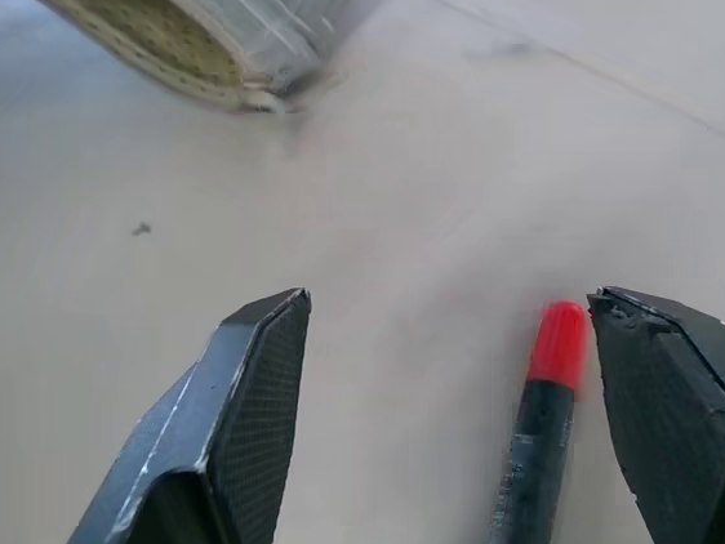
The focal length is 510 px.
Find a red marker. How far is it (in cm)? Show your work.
Position in the image: (545, 388)
Edges: (513, 431), (568, 441)
Apparent size = √((568 - 513)² + (441 - 431)²) = 56 px
Physical size ≈ 1.7 cm
Distance from the camera = focal length × physical size / apparent size = 510 × 1.7 / 56 = 15.5 cm
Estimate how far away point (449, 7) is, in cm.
29.6
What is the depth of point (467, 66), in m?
0.27
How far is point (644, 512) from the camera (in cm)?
7.5
